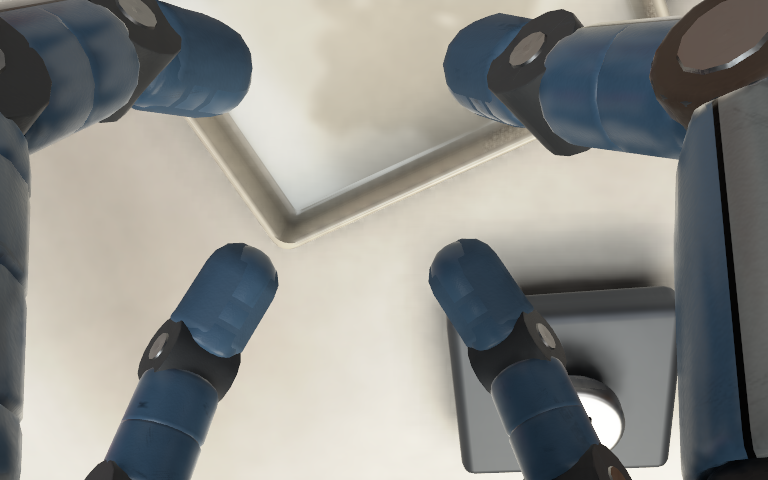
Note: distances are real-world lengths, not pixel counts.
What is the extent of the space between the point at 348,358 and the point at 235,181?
153mm

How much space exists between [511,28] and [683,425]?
0.291ft

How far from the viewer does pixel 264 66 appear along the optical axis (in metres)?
0.331

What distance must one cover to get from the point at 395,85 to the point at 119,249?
0.199 metres

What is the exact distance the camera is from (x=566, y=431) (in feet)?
0.528

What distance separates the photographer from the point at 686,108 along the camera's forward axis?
84 millimetres

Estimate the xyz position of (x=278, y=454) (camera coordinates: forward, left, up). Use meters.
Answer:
(0.485, 0.078, -0.158)

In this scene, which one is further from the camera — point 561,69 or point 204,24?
point 204,24

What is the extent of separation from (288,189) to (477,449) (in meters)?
0.202

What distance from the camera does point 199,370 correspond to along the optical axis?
0.565ft

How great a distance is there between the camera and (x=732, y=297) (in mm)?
63

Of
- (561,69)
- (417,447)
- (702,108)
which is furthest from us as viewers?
(417,447)

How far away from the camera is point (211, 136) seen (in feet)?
1.085

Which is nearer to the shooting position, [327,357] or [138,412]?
[138,412]

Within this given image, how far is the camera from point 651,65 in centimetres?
9.3

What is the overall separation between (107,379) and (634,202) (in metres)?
0.364

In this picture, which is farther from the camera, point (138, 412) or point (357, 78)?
point (357, 78)

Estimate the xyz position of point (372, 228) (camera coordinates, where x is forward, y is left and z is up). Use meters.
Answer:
(0.381, 0.007, 0.007)

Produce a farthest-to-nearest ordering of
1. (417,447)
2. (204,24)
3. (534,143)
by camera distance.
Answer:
(417,447), (534,143), (204,24)

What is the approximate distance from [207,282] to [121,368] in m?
0.315

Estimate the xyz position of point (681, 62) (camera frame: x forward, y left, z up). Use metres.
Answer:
(0.087, -0.039, 0.023)

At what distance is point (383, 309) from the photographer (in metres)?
0.410

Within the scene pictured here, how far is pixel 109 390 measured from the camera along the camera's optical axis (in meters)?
0.464
